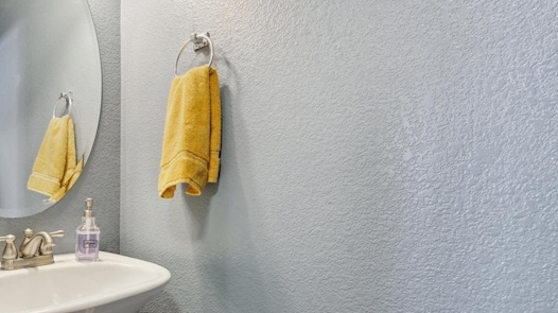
Measured along its longest side, the yellow towel at x=191, y=133 is about 344 millimeters.
Physically, the clear soap bottle is about 176 millimeters in length.
Edge to edge, the clear soap bottle spans 64 millimeters.
The breadth of the yellow towel at x=191, y=133 is about 151 millimeters.
